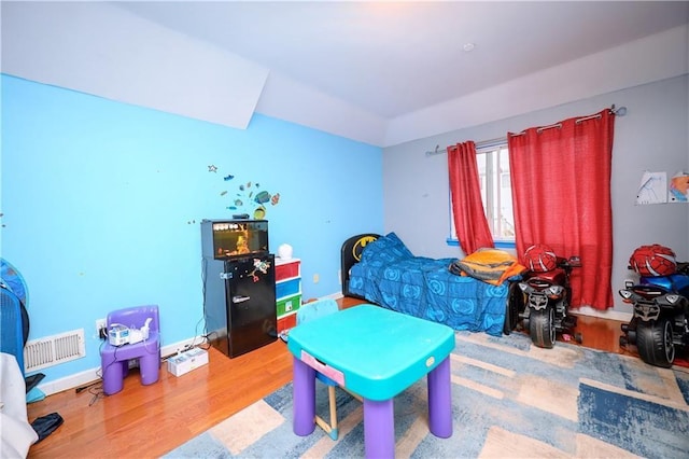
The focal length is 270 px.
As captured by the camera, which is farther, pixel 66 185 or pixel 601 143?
pixel 601 143

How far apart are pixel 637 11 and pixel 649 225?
1.89 meters

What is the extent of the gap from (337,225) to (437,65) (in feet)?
7.38

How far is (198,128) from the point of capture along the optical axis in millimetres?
2596

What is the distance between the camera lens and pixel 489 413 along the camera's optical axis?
5.28 feet

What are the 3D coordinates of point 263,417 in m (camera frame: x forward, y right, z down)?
(1.64, -0.49, 1.13)

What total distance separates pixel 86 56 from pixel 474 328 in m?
3.87

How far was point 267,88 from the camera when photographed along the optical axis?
2.80 metres

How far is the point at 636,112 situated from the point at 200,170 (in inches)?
169

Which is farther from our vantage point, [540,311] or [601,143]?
[601,143]

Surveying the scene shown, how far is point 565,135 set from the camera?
296 cm

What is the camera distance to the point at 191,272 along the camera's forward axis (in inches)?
102

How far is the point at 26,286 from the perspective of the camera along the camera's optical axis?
1841mm

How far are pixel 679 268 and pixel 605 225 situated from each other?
2.26 feet

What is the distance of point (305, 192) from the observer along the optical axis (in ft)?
11.5

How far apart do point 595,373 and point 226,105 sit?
3.74 meters

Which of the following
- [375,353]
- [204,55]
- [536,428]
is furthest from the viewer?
[204,55]

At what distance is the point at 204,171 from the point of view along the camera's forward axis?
264 centimetres

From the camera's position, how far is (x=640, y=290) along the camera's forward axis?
6.93 ft

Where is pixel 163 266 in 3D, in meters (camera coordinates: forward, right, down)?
(2.42, -1.61, 0.33)

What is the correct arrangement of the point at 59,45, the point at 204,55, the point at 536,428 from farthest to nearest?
1. the point at 204,55
2. the point at 59,45
3. the point at 536,428

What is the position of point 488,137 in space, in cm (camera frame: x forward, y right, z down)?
(355, 187, -120)

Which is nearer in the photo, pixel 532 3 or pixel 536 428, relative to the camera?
pixel 536 428
